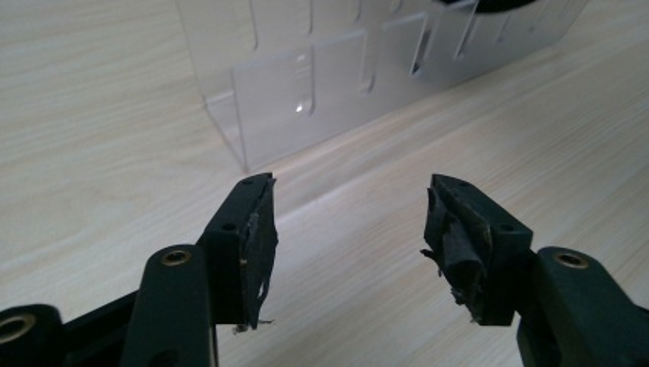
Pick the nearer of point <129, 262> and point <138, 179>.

Point <129, 262>.

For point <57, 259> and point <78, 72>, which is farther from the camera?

Point <78, 72>.

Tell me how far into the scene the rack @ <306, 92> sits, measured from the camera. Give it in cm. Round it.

Approx. 17 centimetres.

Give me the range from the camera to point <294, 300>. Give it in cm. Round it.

Approx. 16 centimetres.

